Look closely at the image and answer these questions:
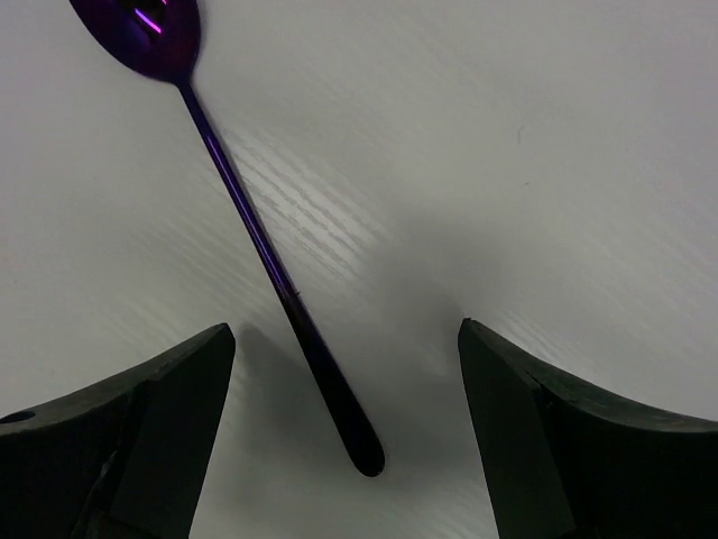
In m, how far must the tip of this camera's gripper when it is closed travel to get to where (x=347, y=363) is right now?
0.016

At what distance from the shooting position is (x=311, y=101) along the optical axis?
16.0 centimetres

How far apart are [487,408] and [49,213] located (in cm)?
17.0

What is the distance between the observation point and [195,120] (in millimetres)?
157

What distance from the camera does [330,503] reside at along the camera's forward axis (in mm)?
160

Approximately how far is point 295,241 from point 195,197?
0.041 meters

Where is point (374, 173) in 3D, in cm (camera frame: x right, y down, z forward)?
(0.5, -3.5, 15.8)

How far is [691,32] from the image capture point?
0.491 feet

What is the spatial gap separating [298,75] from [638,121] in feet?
0.394

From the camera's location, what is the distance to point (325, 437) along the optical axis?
16.0cm

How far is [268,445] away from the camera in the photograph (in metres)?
0.161

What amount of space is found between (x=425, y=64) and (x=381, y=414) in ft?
0.412

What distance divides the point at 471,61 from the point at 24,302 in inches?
7.44

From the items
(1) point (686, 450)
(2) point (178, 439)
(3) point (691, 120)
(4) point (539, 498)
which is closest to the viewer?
(1) point (686, 450)

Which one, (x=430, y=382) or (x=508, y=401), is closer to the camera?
(x=508, y=401)

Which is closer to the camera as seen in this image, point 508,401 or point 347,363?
point 508,401

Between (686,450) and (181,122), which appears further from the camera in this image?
(181,122)

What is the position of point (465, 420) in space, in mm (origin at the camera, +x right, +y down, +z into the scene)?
(37, 52, 156)

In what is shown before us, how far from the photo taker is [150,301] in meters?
0.164

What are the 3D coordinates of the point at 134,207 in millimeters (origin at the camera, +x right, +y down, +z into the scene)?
(-85, -24, 164)

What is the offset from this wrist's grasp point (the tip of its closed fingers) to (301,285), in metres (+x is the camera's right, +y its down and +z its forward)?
(-0.016, -0.015, 0.011)

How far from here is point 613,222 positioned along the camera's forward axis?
15.2cm

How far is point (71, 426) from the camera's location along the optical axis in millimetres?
67

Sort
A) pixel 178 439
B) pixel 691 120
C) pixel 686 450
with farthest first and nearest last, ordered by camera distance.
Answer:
pixel 691 120, pixel 178 439, pixel 686 450

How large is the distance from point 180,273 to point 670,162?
177 millimetres

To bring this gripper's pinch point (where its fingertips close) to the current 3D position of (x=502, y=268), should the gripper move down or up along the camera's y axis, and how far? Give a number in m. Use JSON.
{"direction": "up", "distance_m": 0.021}

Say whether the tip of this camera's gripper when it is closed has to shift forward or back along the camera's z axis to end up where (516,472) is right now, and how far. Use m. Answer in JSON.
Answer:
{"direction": "back", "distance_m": 0.055}
